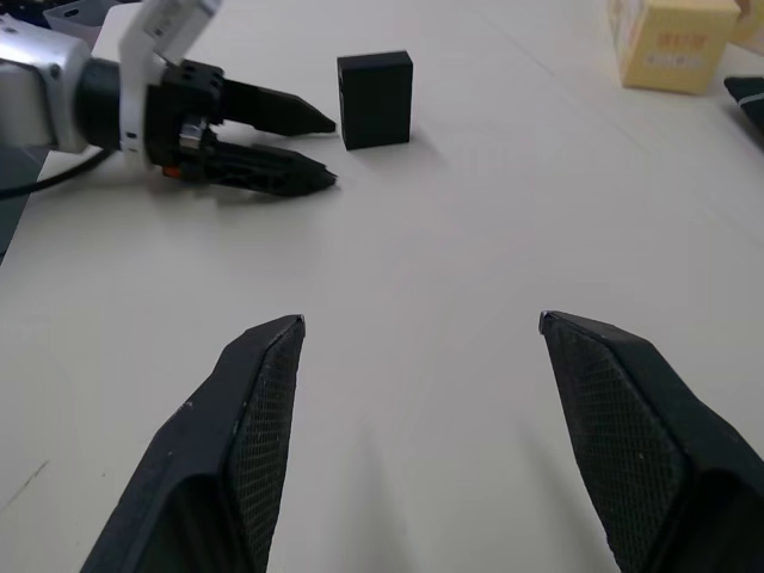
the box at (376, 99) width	0.05 m
